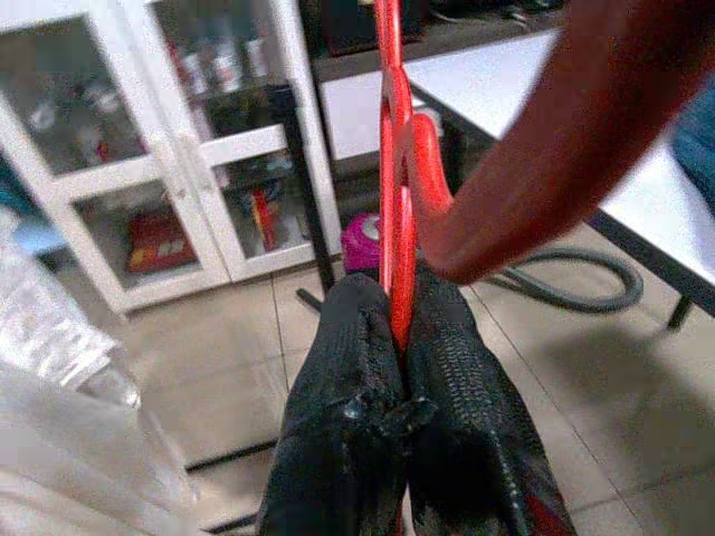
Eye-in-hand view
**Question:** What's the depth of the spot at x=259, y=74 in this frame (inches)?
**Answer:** 39.8 in, roughly.

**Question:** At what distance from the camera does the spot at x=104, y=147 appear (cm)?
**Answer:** Roughly 100.3 cm.

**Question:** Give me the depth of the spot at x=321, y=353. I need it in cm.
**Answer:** Looks like 6.5 cm.

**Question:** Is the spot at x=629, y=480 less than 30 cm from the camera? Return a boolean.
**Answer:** false

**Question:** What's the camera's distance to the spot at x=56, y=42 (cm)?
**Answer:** 88.6 cm or so.

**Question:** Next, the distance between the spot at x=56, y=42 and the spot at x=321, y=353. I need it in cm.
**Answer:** Close to 110.2 cm.

